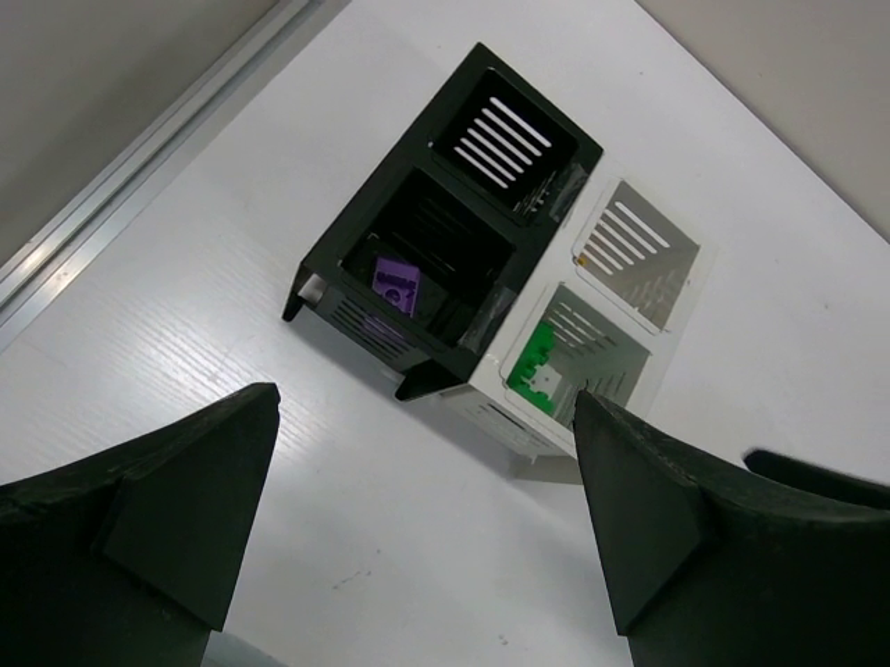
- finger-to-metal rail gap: 35.7 cm
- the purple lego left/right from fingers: left: 2.9 cm
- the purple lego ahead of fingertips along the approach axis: 19.0 cm
